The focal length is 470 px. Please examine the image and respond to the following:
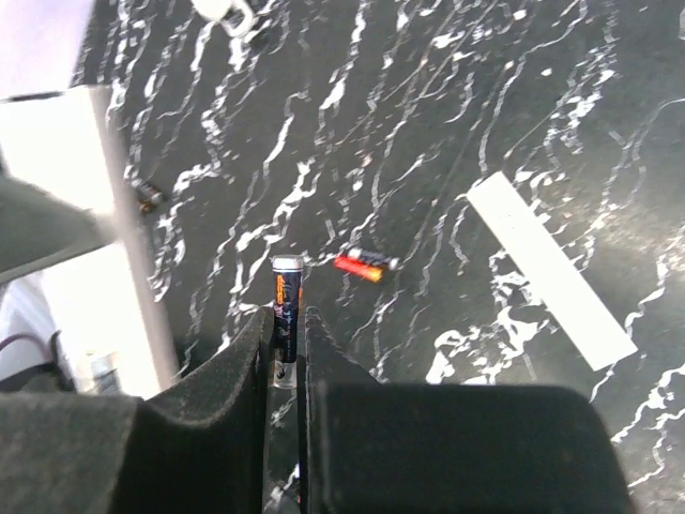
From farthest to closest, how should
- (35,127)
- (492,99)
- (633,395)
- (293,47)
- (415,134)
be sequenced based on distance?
(293,47)
(415,134)
(492,99)
(633,395)
(35,127)

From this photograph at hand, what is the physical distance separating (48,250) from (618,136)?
1.111 feet

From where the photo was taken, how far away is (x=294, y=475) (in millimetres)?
430

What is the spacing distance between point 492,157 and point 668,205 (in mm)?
114

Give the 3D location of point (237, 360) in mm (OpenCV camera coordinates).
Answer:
(-22, 21, 95)

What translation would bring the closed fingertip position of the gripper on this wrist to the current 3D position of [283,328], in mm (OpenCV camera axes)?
(0, 2, -12)

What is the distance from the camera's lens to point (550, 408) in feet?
0.113

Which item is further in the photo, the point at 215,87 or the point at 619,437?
the point at 215,87

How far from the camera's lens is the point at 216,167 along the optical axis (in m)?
0.472

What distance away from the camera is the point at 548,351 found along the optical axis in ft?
1.107

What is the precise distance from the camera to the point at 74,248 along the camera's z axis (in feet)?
0.487

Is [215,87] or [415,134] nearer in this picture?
[415,134]

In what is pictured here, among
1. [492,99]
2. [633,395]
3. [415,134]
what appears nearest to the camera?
[633,395]

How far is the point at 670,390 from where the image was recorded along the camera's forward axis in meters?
0.307

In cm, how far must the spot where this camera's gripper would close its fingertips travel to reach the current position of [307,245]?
27.8

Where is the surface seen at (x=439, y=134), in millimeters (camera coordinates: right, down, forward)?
(76, -96, 372)

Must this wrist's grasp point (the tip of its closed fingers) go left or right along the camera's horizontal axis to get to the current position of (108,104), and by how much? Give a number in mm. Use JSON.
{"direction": "left", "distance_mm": 62}

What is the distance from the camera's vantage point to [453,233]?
367mm

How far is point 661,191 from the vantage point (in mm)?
310

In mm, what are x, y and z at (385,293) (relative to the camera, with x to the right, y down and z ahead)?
(35, 31, 391)

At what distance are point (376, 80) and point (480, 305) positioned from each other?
0.669 feet

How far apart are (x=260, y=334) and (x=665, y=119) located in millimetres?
317

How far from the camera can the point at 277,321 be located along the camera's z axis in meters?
0.137

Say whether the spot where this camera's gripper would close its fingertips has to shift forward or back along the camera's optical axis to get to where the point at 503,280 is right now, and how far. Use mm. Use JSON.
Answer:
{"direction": "forward", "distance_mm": 203}

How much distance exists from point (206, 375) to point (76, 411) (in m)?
0.057

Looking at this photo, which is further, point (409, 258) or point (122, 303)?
point (409, 258)

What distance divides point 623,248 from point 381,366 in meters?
0.196
